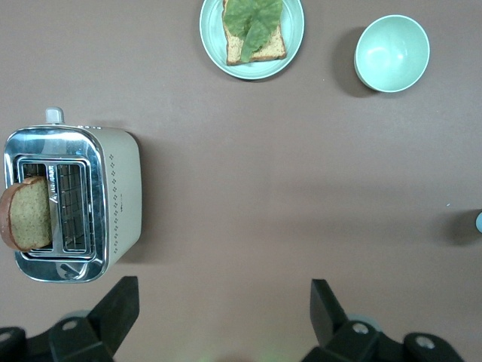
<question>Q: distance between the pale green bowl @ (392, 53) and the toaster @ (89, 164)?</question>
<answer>Just about 58.5 cm.</answer>
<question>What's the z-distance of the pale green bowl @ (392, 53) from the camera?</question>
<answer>Roughly 56.6 cm from the viewpoint.</answer>
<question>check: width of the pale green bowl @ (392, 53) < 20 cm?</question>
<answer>yep</answer>
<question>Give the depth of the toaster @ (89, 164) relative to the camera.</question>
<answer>Close to 43.5 cm.</answer>
